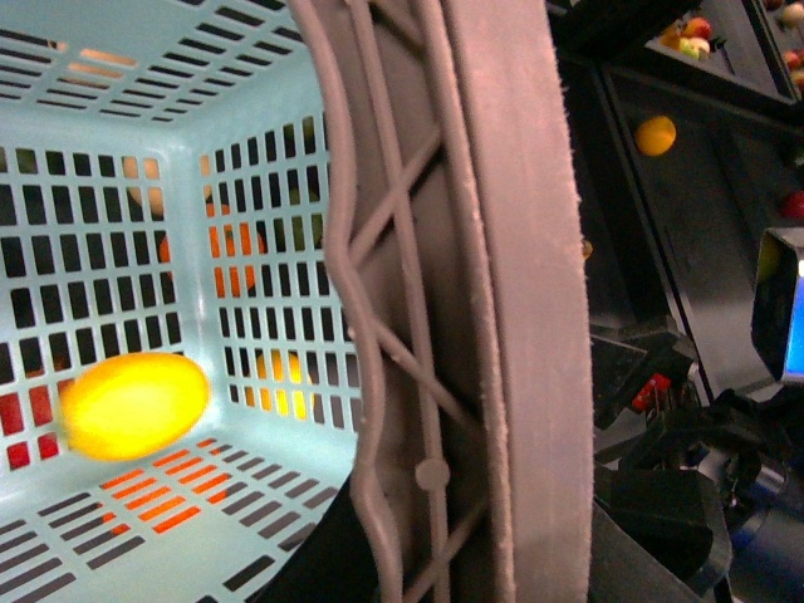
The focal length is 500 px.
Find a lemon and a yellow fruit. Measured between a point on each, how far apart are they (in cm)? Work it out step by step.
Lemon: pixel (299, 407), depth ≈ 31.9 cm
Yellow fruit: pixel (135, 402), depth ≈ 28.0 cm
Offset across the image ≈ 8.5 cm
Depth offset = 31.9 - 28.0 = 3.9 cm
Straight-line distance = √(offset across the image² + depth offset²) = √(8.5² + 3.9²) = 9.4 cm
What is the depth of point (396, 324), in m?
0.07
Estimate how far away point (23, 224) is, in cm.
27.0
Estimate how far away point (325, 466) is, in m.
0.30
